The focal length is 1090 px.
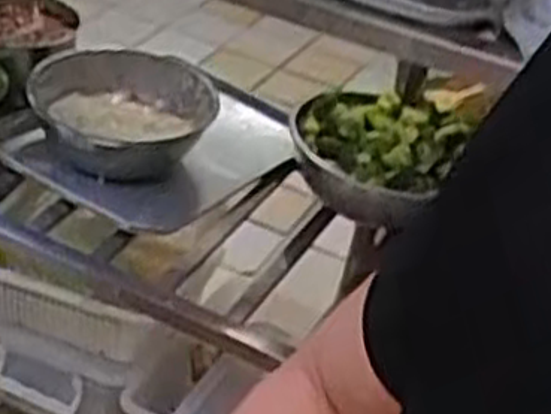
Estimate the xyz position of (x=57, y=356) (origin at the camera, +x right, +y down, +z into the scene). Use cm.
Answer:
(-32.1, 22.1, 157.7)

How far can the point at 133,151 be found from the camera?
1.45 m

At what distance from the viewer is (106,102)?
1.54 meters

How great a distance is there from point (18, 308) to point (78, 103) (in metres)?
0.31

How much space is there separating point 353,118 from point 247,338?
15.54 inches

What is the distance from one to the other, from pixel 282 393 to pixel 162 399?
4.004 feet

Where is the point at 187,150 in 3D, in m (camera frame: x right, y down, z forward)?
(-0.122, -0.079, 1.511)

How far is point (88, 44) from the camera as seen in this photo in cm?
158.4

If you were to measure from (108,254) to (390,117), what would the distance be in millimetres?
425

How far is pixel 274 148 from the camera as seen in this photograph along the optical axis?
5.521ft

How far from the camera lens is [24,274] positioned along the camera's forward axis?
149.6 cm

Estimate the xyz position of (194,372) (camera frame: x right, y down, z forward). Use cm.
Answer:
(-12.1, 25.2, 164.1)

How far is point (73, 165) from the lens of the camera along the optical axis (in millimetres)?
1440

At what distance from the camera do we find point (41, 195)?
150.9cm

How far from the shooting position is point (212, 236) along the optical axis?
4.879 feet

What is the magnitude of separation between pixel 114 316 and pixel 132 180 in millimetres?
194

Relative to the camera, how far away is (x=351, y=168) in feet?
4.80

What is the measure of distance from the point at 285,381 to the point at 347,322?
0.04 metres
